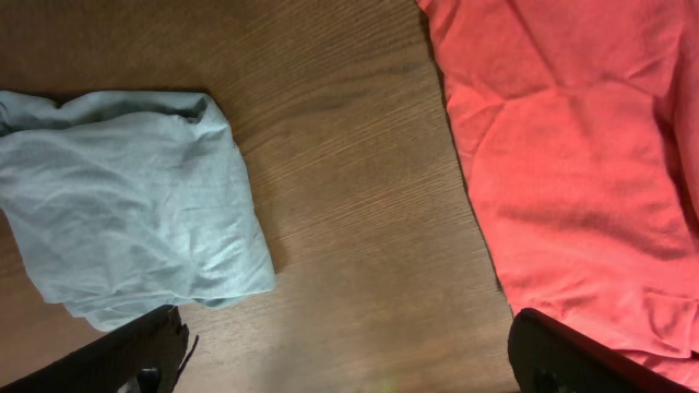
1. Which is at less depth: point (498, 241) or point (603, 55)?
point (603, 55)
2. Please report the distance between the lens and point (573, 269). (Unit: inches) Round it.
10 inches
3. How far is point (249, 99) from where the picture was taken? (Unit: inches) Round it.
10 inches
4. Point (25, 162) — depth? (Unit: inches) Round it.
11 inches
5. Give the depth of point (66, 190) relative to the camera. (Unit: inches) Round it.
11 inches
6. What's the camera's distance to point (625, 234)? (Unit: inches) Round it.
10 inches
7. I'm wondering how far point (603, 55) is from point (573, 269). (Unit: inches) Round it.
6 inches
8. Measure point (625, 234) to point (25, 162), straight line. (Unit: inches) Round it.
18 inches
